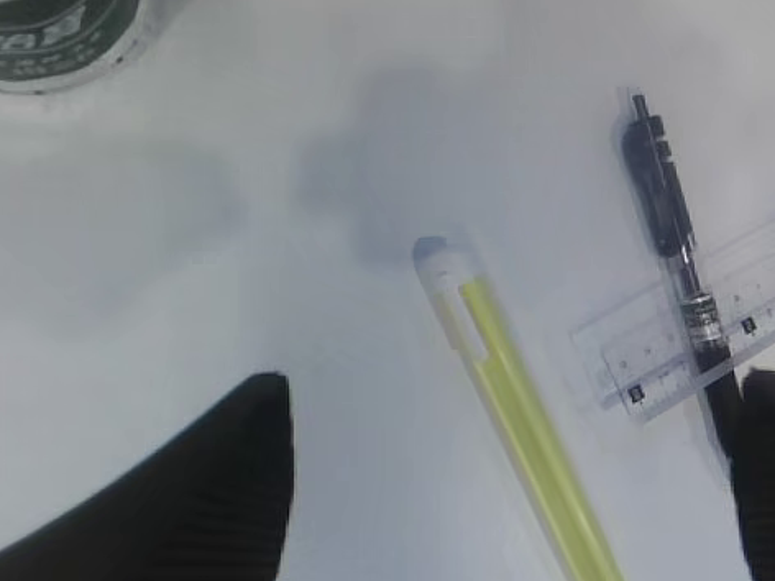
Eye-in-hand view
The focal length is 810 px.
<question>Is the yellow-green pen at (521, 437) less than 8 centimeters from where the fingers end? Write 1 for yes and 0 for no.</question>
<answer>0</answer>
